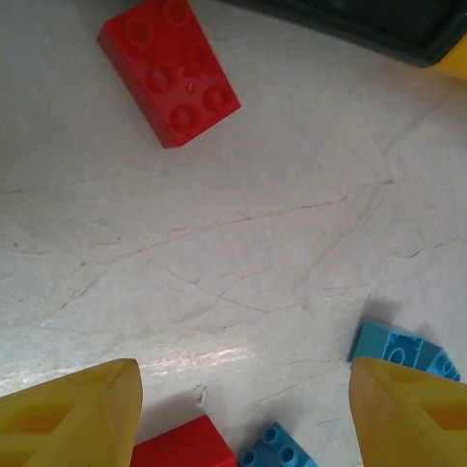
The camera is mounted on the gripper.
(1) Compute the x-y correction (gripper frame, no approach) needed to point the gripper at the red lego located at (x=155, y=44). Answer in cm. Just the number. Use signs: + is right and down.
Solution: [-3.1, -7.4]
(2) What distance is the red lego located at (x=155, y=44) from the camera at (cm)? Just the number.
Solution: 13.3
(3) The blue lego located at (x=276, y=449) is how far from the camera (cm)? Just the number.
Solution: 19.6
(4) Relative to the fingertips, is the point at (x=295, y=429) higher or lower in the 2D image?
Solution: Lower.
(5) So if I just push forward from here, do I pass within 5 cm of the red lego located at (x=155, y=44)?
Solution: No.
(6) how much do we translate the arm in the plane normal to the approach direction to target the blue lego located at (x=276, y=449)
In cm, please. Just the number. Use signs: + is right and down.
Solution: [1.8, 11.3]
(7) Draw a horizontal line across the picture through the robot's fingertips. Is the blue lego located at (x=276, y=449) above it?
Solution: No.
